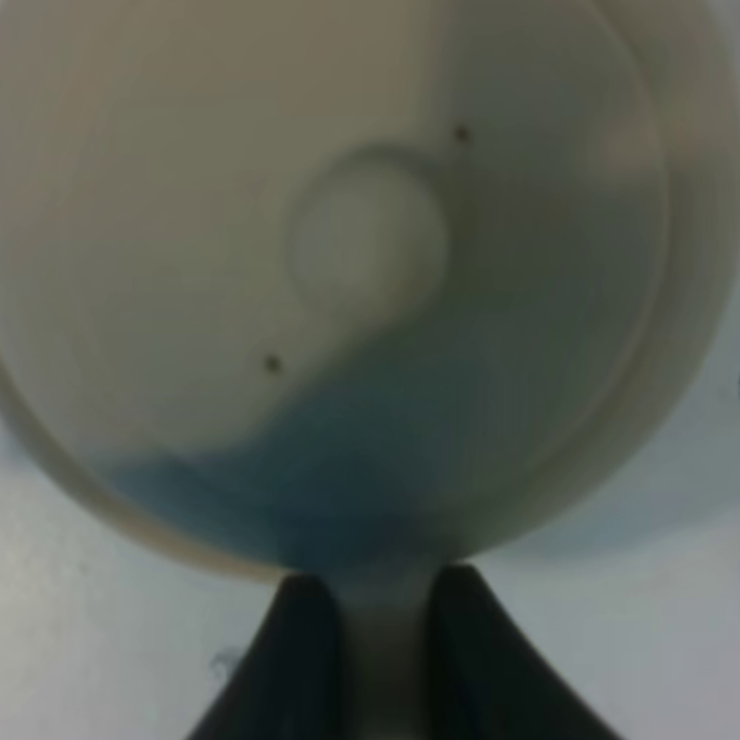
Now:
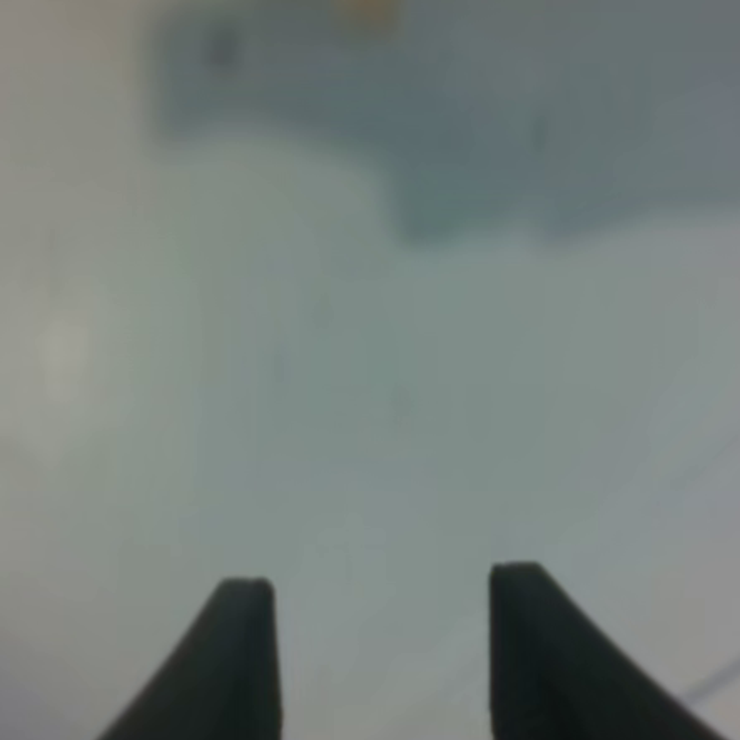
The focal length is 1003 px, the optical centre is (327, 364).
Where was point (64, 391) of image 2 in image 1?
out of view
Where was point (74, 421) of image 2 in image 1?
out of view
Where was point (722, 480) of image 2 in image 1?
out of view
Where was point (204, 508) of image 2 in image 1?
out of view
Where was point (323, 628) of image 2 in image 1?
out of view
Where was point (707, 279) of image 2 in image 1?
out of view
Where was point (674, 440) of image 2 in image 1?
out of view
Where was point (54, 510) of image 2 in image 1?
out of view
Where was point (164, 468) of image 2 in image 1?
out of view
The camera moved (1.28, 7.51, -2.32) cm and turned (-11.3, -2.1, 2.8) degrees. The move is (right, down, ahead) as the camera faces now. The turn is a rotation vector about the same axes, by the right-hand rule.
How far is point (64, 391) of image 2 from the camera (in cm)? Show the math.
Same point in image 1: out of view, so can't triangulate
Depth ~ 21.7 cm
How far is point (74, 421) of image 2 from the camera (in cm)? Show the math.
Same point in image 1: out of view, so can't triangulate
Depth ~ 22.0 cm
